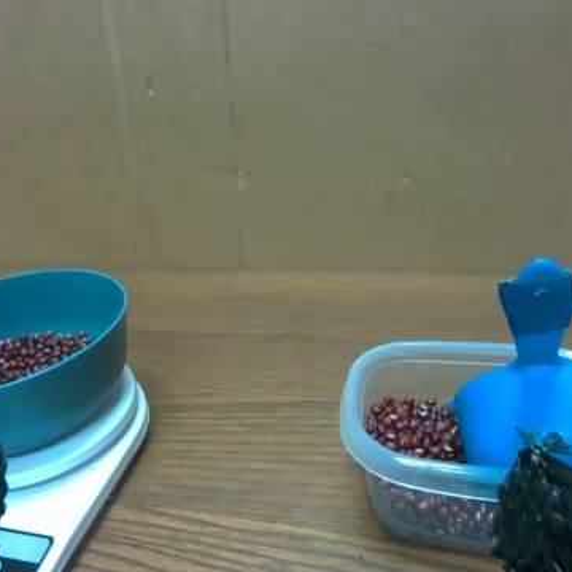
For the blue scoop at (552, 391), what's the left/right correction for the gripper? Answer in centimetres. A rough figure will do.
Right: 14 cm
Estimate the gripper-frame move that brings the fingertips to the scale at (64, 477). Answer in centimetres. A rough figure will do.
Left: 12 cm, down: 17 cm and forward: 17 cm
How far forward of the tool tip is the blue scoop at (552, 391), along the tool axis? Answer in centimetres. A rough figure will do.
13 cm
Find: distance between gripper tips and the bowl at (21, 413). Answer in centimetres. A rough figure will do.
24 cm
